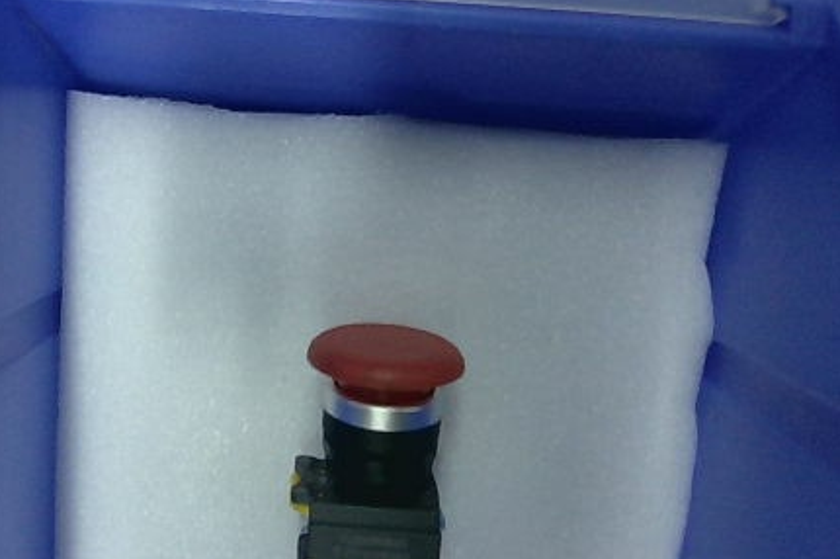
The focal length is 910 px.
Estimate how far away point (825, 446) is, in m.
0.188
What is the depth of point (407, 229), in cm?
24.1
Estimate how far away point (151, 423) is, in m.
0.250
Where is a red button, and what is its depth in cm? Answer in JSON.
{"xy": [381, 364], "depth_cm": 21.2}
